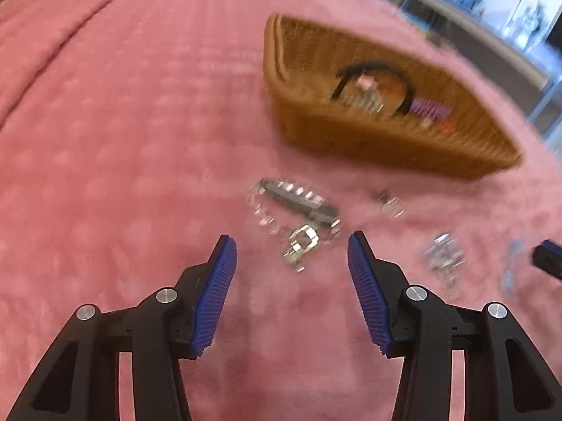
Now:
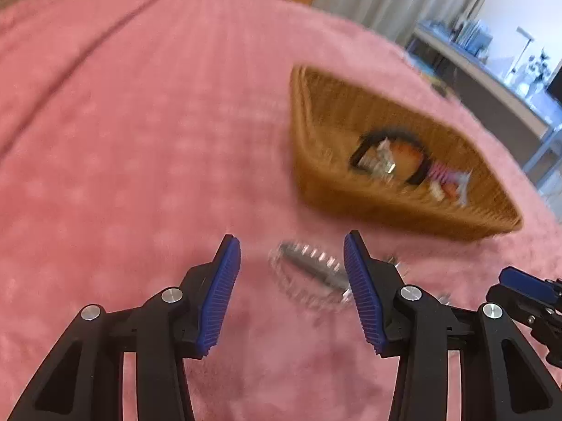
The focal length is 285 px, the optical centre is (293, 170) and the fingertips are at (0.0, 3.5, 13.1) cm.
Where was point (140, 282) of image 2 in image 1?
[119, 227]
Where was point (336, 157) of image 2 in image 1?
[319, 98]
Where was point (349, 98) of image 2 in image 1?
[331, 43]
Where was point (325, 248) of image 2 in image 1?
[310, 186]
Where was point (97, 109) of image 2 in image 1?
[80, 81]
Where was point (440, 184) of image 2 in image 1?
[432, 119]
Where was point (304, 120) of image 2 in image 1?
[275, 58]
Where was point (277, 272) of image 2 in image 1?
[256, 209]
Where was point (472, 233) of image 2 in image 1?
[471, 170]
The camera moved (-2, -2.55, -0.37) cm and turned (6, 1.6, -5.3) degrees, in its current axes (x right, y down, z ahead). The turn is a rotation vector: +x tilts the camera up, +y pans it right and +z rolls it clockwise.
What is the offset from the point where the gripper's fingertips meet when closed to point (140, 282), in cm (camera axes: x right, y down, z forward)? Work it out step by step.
Match in image 1: (119, 227)
Lens distortion: too large to triangulate
Estimated depth ≈ 13.4 cm
Right of the camera ≈ -8.5 cm
Down from the camera ≈ 6.3 cm
Offset = (right, down, depth) - fingertips = (-8.5, 6.3, 13.4) - (0.0, 3.5, 13.1) = (-8.5, 2.8, 0.3) cm
Between the fingers? no
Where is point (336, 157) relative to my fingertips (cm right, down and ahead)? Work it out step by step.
Match in image 1: (319, 98)
Lens distortion: small
With the camera's turn undone = (319, 98) rotated by (-6, -1.6, 5.3) degrees = (316, 131)
Disparity in y = 131 - 157 = -26 px
Pixels from centre = 131 - 170 = -39 px
Depth = (focal length * move down - pixels from centre * move ahead) / disparity = (285 * (-2.55) - (-39) * (-0.37)) / (-26) = (-726.75 - 14.43) / (-26) = -741.18 / (-26) = 28.5 cm
Right of the camera = (x - centre x) * depth / focal length = (336 - 293) * 28.5 / 285 = 4.3 cm
Down from the camera = (y - centre y) * depth / focal length = (157 - 170) * 28.5 / 285 = -1.3 cm
Offset = (right, down, depth) - fingertips = (4.3, -1.3, 28.5) - (0.0, 3.5, 13.1) = (4.3, -4.8, 15.4) cm
Between the fingers? no
